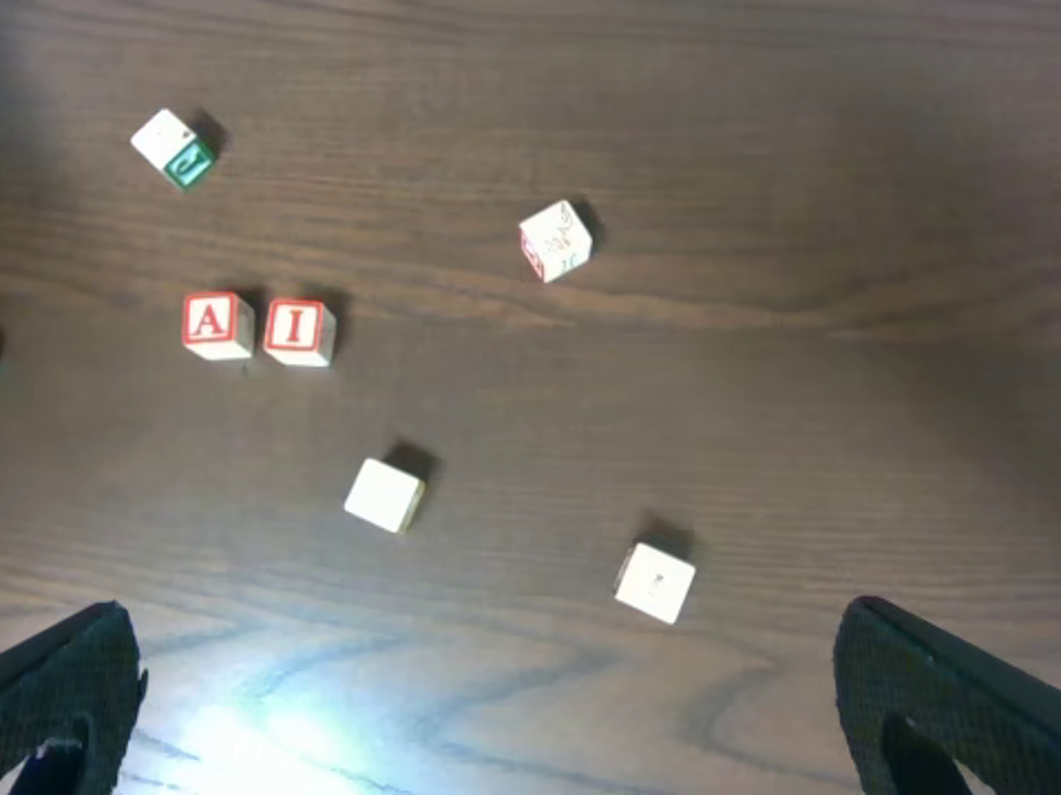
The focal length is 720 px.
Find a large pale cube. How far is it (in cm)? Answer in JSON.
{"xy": [655, 575], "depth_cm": 35.6}
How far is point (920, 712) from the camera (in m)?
0.075
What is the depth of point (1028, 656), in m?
0.361
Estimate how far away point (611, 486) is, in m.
0.397
